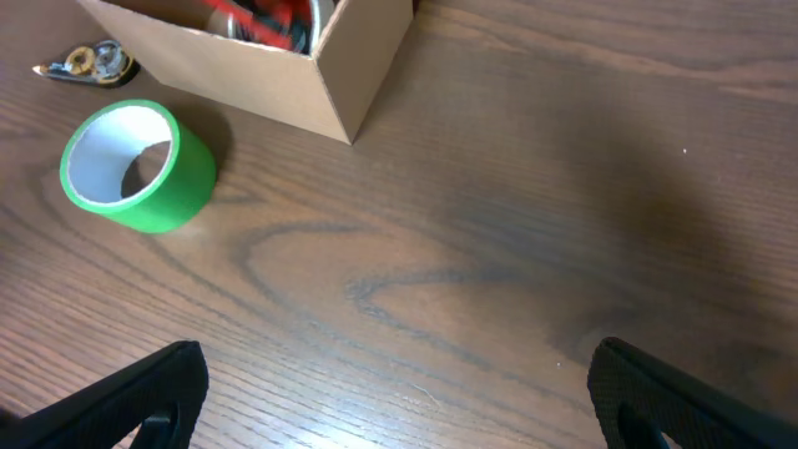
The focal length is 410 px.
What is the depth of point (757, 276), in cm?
25.8
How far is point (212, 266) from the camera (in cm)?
29.9
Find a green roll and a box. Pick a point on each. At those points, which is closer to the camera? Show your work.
Green roll: at (131, 125), depth ~ 30.9 cm
Box: at (312, 91), depth ~ 25.7 cm
Comparison: 25.7 < 30.9
Answer: box
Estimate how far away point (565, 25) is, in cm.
33.3
